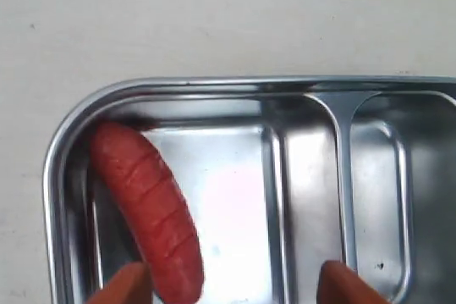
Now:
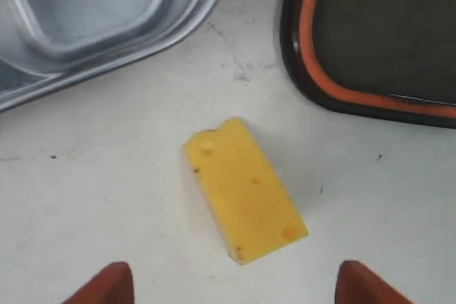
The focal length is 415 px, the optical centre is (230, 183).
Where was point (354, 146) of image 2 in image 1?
out of view
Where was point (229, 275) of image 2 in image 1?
out of view
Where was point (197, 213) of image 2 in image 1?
out of view
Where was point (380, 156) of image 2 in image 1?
out of view
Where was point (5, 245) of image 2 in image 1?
out of view
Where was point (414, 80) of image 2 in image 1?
out of view
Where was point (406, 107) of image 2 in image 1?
out of view
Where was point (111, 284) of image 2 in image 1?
on the gripper
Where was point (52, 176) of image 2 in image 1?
out of view
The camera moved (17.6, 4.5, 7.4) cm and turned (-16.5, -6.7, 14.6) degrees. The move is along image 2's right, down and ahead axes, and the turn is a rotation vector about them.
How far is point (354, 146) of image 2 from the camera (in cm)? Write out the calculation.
Same point in image 1: out of view, so can't triangulate
Depth ≈ 23.6 cm
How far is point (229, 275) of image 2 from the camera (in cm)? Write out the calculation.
Same point in image 1: out of view, so can't triangulate
Depth ≈ 23.4 cm
